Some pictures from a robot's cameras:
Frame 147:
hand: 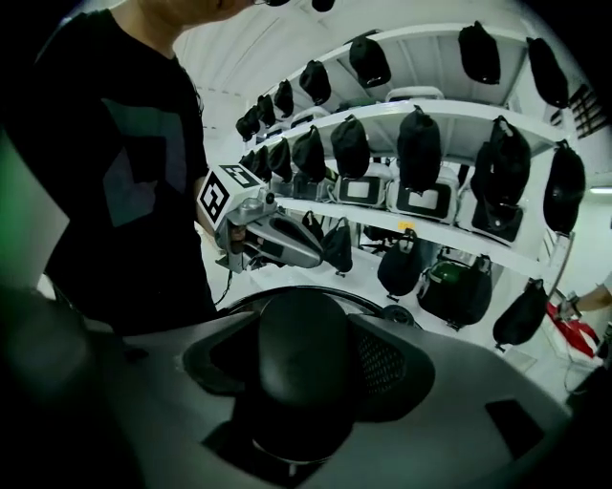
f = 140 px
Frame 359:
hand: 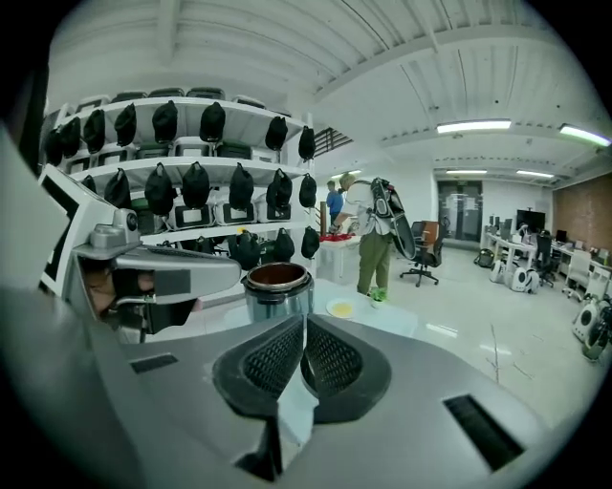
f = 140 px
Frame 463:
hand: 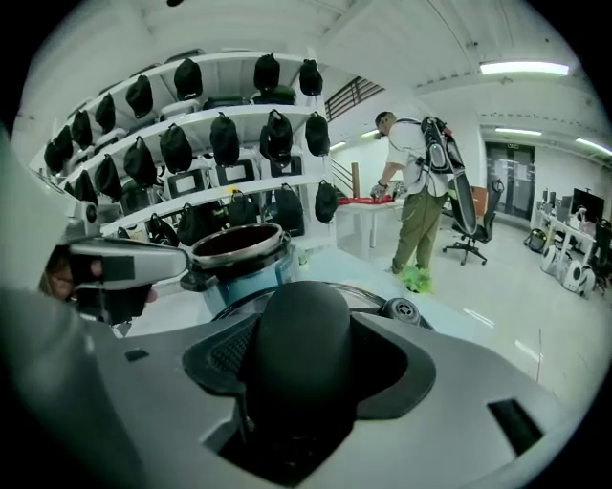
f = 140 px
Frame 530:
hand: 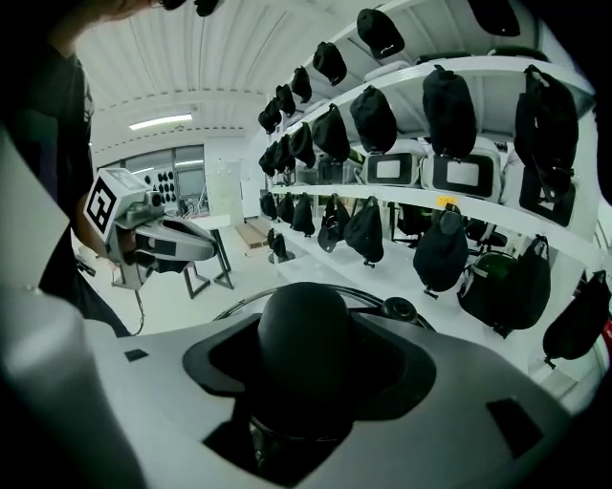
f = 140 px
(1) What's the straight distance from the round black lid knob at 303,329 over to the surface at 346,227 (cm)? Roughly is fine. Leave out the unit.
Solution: 52
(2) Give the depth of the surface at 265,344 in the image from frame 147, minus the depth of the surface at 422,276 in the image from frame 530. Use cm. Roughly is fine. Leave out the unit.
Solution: -30
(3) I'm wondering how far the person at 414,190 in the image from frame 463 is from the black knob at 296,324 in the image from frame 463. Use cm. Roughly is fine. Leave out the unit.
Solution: 122
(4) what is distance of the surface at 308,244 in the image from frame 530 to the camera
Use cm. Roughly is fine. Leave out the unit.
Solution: 94
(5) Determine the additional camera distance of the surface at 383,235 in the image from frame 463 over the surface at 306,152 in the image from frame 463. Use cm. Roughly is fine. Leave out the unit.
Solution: 87
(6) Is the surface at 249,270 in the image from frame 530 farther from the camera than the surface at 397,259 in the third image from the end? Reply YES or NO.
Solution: NO
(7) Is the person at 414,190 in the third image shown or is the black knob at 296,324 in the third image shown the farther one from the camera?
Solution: person
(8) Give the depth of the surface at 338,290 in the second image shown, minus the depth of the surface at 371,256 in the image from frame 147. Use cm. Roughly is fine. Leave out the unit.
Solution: -25
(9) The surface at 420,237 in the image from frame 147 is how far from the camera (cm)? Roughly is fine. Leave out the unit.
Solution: 40
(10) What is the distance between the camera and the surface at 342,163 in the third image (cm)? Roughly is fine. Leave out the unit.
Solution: 466
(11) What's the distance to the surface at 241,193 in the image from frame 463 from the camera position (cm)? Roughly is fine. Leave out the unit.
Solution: 69
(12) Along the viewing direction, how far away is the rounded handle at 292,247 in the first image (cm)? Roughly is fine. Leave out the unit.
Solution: 17
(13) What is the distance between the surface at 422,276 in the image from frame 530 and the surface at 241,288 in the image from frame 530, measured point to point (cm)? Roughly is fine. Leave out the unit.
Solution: 169
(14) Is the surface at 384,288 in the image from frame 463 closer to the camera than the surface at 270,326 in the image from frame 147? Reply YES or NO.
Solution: NO
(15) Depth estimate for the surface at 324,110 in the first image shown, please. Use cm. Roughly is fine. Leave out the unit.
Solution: 76
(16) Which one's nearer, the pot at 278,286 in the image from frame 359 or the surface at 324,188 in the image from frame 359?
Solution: pot at 278,286 in the image from frame 359
